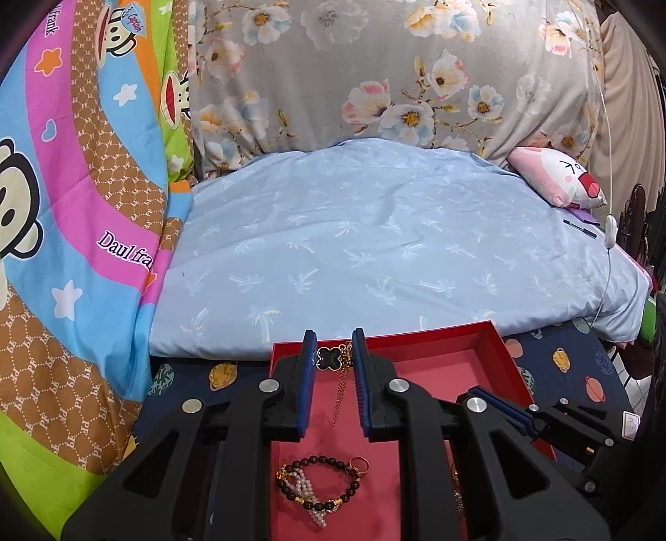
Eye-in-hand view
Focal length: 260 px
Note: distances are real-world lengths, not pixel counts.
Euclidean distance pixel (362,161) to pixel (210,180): 50.1 cm.
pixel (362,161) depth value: 80.4 cm.
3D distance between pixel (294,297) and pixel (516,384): 27.4 cm.
